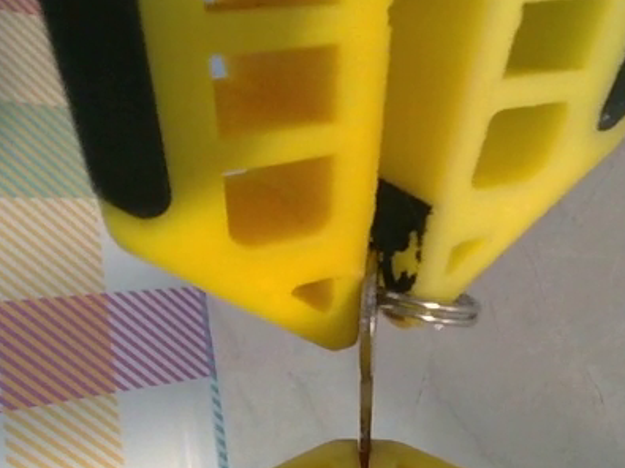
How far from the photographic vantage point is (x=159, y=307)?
590mm

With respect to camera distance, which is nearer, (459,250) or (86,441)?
(459,250)

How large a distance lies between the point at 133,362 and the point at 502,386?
362 mm

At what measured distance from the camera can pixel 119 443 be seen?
54.2cm

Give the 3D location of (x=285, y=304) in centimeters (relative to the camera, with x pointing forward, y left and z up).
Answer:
(6.6, 0.3, -0.7)

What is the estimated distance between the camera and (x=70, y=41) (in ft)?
0.14

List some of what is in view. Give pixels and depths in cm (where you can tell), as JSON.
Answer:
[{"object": "small padlock", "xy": [401, 231], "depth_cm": 7.1}, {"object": "key", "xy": [366, 392]}]

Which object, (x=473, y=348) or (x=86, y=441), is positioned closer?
(x=473, y=348)

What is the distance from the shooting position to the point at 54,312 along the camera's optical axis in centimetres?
54.0

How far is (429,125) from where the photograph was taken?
0.199ft

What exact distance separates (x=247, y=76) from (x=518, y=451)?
29.8 centimetres

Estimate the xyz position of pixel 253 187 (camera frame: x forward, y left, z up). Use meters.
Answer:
(0.064, 0.006, 0.005)

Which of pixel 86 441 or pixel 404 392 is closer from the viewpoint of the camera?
pixel 404 392

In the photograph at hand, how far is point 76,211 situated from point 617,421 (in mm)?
474

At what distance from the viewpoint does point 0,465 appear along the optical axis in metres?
0.49

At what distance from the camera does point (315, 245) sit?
6.2cm

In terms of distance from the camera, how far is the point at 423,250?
2.72 inches

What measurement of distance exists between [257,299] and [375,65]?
0.087 feet
